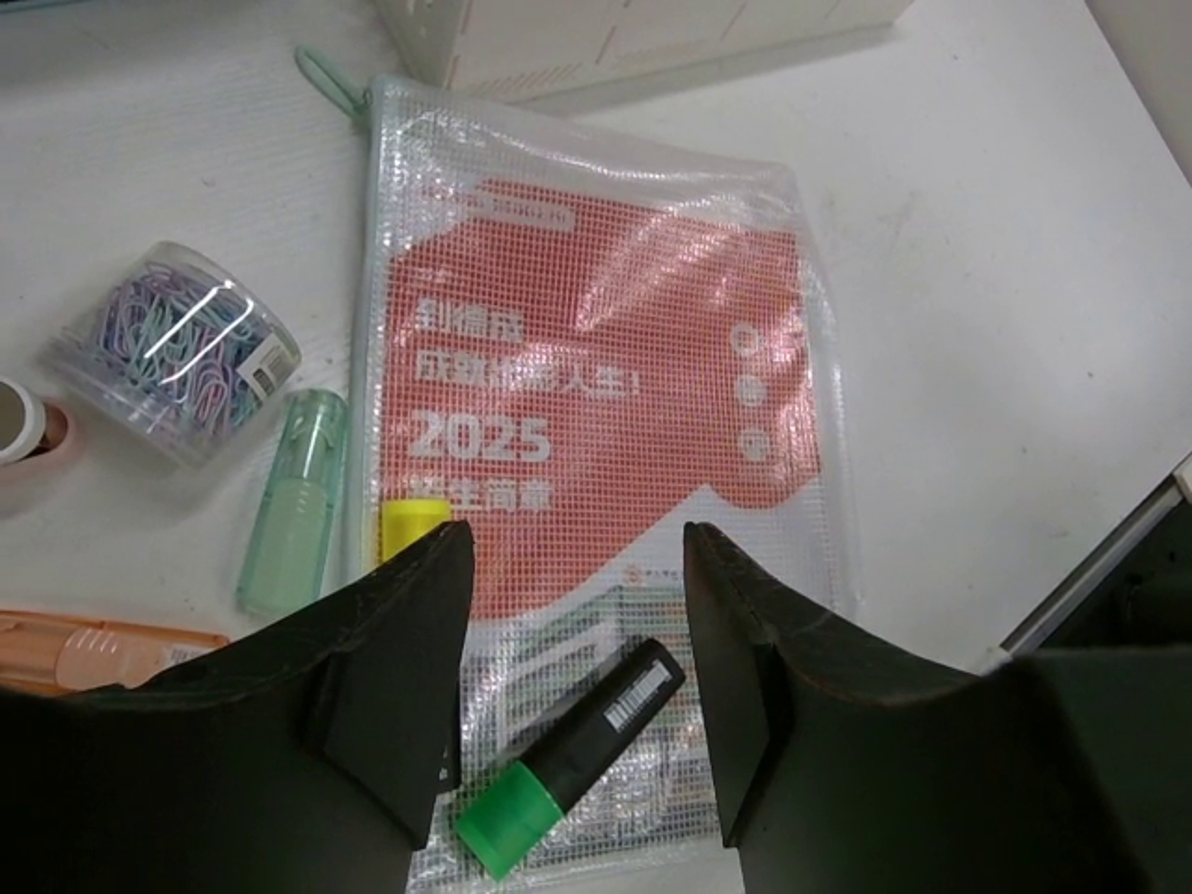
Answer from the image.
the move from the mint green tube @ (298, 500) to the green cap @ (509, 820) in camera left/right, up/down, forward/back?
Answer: 7.6 cm to the right, then 11.3 cm down, then 0.5 cm back.
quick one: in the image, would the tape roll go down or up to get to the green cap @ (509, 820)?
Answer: Down.
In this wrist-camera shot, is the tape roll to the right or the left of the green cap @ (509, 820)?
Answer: Left.
